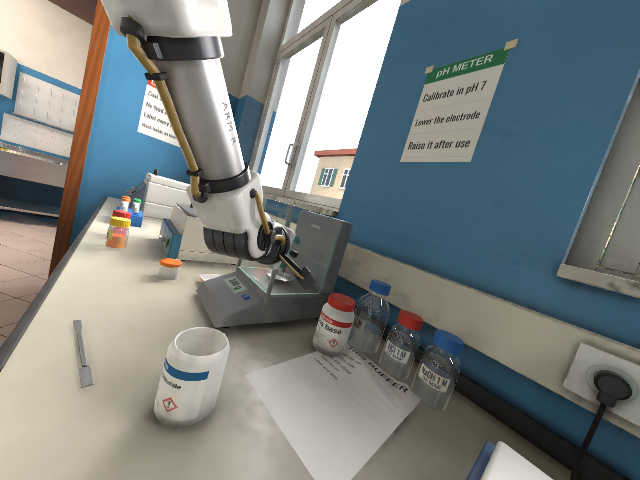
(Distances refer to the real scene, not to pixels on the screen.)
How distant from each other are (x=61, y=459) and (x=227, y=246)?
0.854ft

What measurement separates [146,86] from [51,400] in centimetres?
220.3

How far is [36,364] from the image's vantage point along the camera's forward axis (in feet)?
1.008

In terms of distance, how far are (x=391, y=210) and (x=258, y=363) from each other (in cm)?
58.1

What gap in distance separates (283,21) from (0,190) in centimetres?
454.8

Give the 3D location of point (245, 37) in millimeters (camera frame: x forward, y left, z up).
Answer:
(2019, 667, 1812)

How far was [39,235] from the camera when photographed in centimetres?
283.5

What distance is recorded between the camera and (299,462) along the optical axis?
0.282m

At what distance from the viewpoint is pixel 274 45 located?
200.1cm

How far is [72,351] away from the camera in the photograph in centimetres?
34.2

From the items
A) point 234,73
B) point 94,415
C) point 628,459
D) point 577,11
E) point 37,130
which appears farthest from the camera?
point 37,130

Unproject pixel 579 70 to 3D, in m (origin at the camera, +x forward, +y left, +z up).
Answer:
(0.472, -0.543, 0.354)

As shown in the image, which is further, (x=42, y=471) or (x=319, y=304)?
(x=319, y=304)

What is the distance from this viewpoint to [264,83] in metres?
2.030

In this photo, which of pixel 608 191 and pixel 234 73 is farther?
pixel 234 73

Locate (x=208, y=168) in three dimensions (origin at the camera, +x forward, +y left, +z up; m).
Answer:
(0.198, 0.098, 0.063)

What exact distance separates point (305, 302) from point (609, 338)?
0.591 m

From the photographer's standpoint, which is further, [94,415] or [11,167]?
[11,167]

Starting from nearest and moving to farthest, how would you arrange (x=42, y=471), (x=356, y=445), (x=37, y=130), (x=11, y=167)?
(x=42, y=471) < (x=356, y=445) < (x=11, y=167) < (x=37, y=130)

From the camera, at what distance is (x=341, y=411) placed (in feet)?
1.235

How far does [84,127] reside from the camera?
1555 millimetres

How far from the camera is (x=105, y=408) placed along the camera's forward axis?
0.914 ft

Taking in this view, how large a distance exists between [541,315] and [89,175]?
249.1 centimetres
